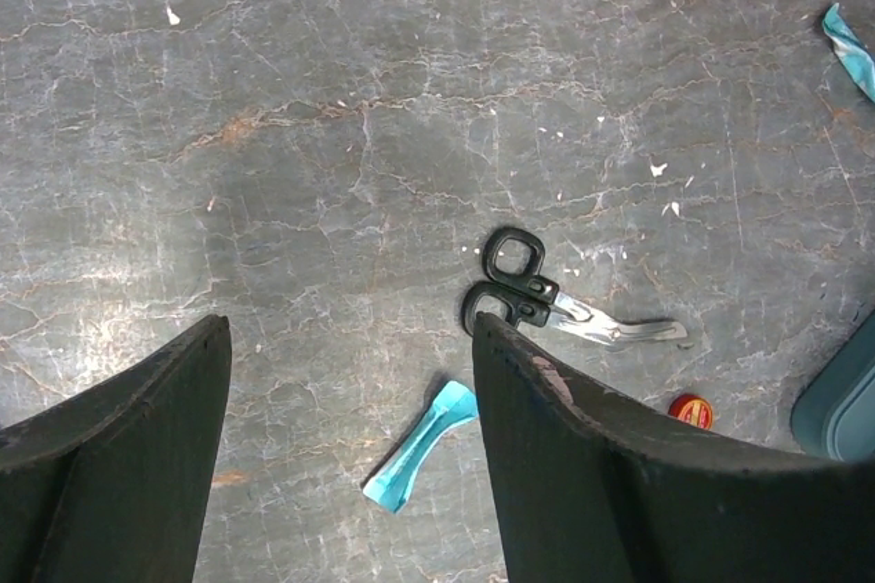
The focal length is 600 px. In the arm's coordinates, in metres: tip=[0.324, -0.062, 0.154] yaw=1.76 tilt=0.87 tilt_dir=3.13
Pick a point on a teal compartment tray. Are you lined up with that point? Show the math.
Teal compartment tray: pixel (861, 413)
Spot straight below the gripper: (285, 282)
Error right in the picture ≈ 0.373 m
Error up in the picture ≈ -0.096 m
Picture right, in the arm's axes = (cos(yaw), sin(yaw)) = (cos(1.76), sin(1.76)) = (-0.188, 0.982)
Picture up, in the arm's axes = (-sin(yaw), cos(yaw)) = (-0.982, -0.188)
Move = error right · picture right + error up · picture up = 0.373 · (-0.188, 0.982) + (-0.096) · (-0.982, -0.188) = (0.024, 0.384) m
Goal = tip + move = (0.324, -0.062) + (0.024, 0.384) = (0.348, 0.322) m
Length of the move = √(0.024² + 0.384²) = 0.385 m
Lined up (within 0.02 m)? 0.385 ≥ 0.02, so no
